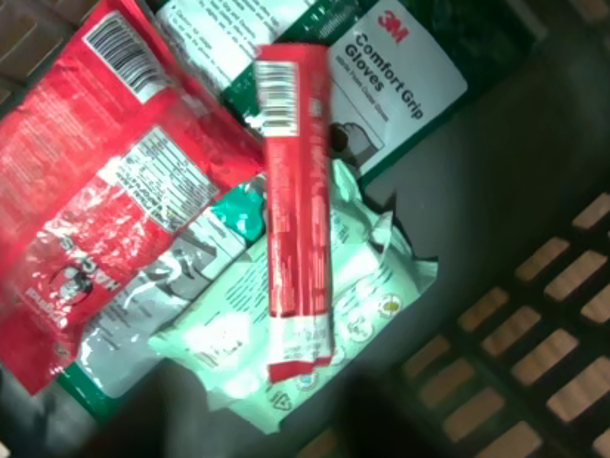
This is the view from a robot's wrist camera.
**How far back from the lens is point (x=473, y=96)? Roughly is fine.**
0.24 meters

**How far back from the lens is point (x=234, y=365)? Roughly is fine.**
0.24 meters

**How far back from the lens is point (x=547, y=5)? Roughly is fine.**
0.24 meters

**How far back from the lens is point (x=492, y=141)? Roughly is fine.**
0.25 meters

